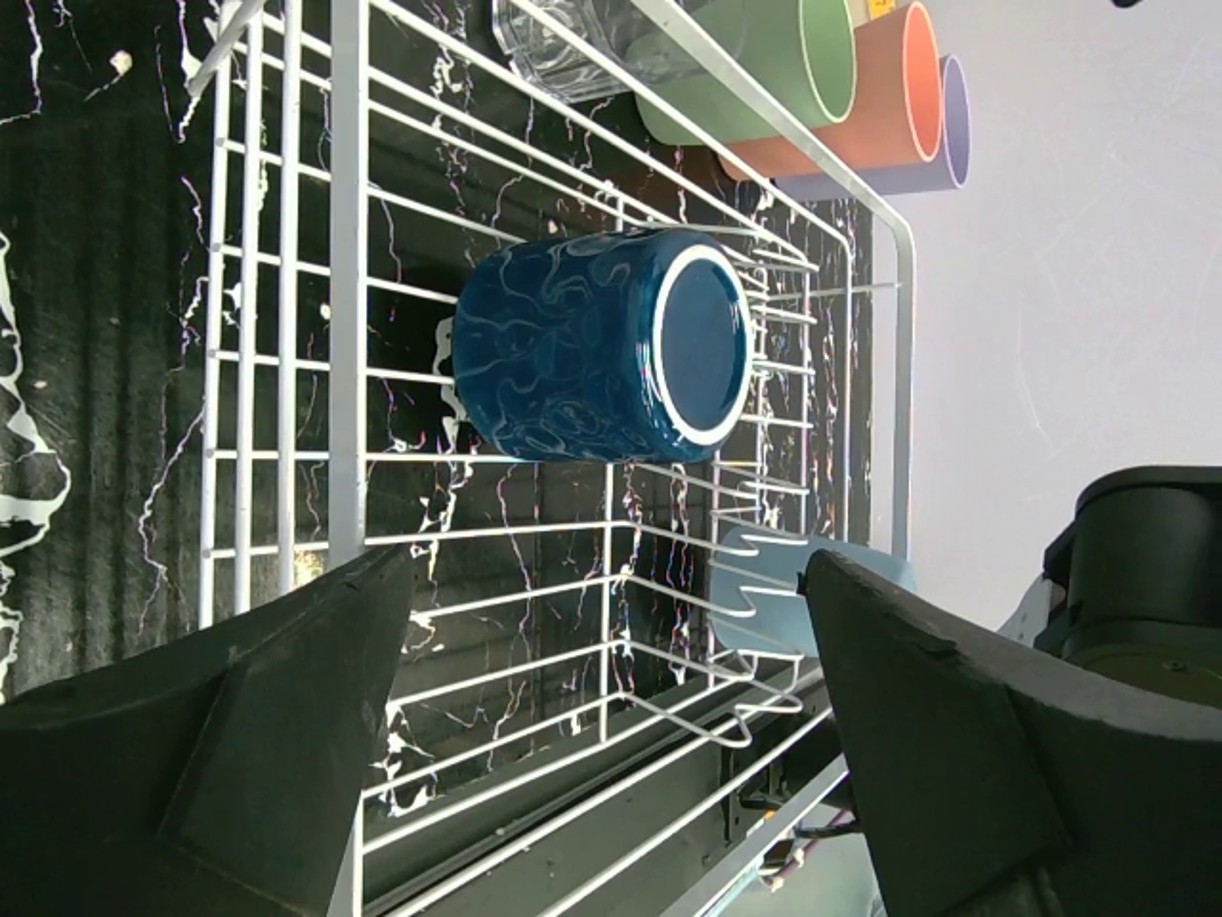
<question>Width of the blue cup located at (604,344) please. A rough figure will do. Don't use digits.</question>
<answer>Eight centimetres</answer>
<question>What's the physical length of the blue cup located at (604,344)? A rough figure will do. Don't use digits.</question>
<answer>Eleven centimetres</answer>
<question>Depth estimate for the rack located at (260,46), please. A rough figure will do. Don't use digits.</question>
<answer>Twenty-two centimetres</answer>
